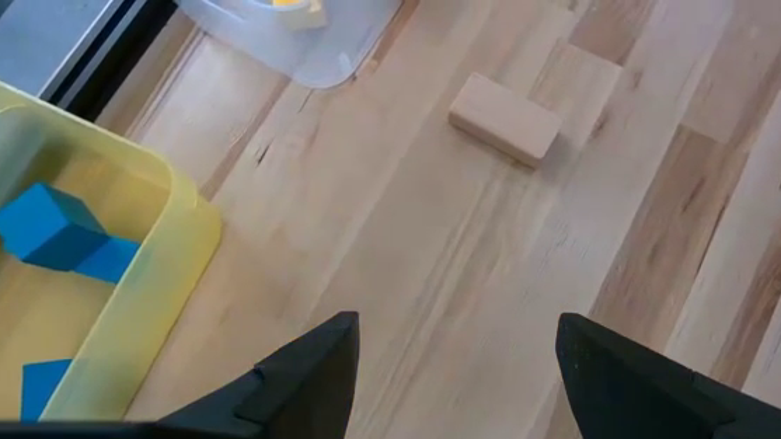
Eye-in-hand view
After a forward step of 9 cm, would the gripper's fingertips sit short of the yellow bin at (52, 314)?

Yes

Is the yellow bin at (52, 314) located right or left of the gripper in the camera view?

left

If someone slid the blue block at (52, 233) over to the yellow bin at (52, 314), would it travel up or down in the frame?

down

